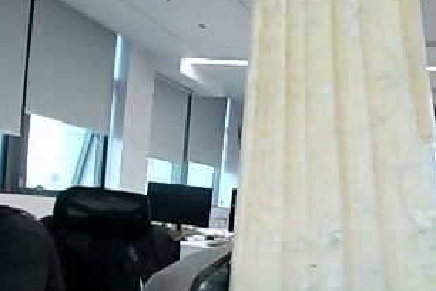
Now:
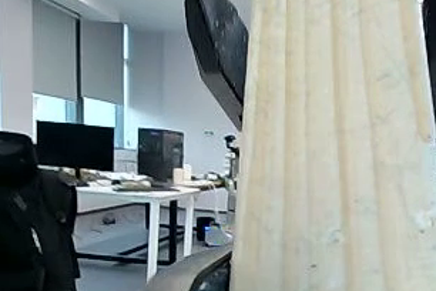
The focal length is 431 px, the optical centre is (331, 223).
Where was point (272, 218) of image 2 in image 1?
moved
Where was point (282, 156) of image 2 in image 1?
moved
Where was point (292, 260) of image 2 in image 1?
moved
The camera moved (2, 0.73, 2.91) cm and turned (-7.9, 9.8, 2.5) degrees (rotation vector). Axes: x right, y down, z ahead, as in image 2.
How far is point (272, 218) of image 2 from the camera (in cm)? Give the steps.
In image 1: it moved, so can't triangulate
Depth by eye ≈ 7.7 cm
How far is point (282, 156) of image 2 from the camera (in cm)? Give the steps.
In image 1: it moved, so can't triangulate
Depth by eye ≈ 8.1 cm
